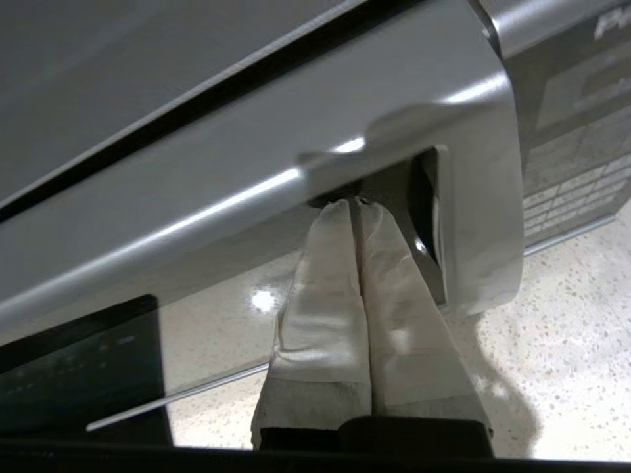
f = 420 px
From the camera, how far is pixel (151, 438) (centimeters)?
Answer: 39.3
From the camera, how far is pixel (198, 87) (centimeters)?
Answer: 12.5
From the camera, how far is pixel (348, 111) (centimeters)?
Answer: 10.6
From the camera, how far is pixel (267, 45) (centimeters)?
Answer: 12.0
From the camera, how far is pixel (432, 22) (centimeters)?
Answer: 10.2
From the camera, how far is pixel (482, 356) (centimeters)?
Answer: 33.6
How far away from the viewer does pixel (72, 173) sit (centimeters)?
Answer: 14.1
